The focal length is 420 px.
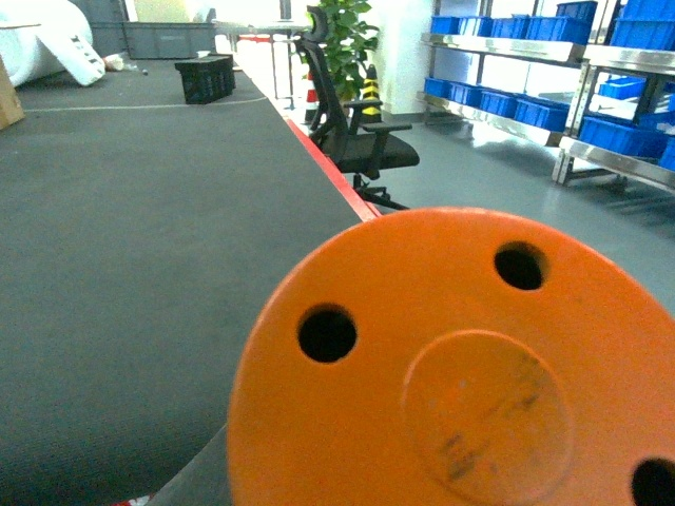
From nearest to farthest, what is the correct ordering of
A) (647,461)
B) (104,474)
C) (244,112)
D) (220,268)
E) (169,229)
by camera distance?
(647,461) → (104,474) → (220,268) → (169,229) → (244,112)

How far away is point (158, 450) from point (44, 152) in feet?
3.046

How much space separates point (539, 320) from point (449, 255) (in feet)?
0.058

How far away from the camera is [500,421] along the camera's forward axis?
6.2cm

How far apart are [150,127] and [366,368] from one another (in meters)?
1.308

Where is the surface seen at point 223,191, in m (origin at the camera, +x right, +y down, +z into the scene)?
(-0.226, -0.134, 0.788)

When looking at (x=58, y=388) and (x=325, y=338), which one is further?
(x=58, y=388)

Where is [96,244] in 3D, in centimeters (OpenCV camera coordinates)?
(-35.2, -2.7, 59.9)

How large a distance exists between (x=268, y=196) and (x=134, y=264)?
0.281 metres

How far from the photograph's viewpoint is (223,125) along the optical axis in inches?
47.55

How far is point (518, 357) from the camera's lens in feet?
0.213

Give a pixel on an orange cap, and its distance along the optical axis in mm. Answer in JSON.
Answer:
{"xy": [464, 369], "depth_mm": 65}

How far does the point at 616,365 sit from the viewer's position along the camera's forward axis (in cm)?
6.4

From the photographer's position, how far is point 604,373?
6.3 cm

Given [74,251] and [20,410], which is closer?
[20,410]

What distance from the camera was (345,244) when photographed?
0.247 feet

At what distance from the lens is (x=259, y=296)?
19.47 inches

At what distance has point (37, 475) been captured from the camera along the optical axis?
1.044ft
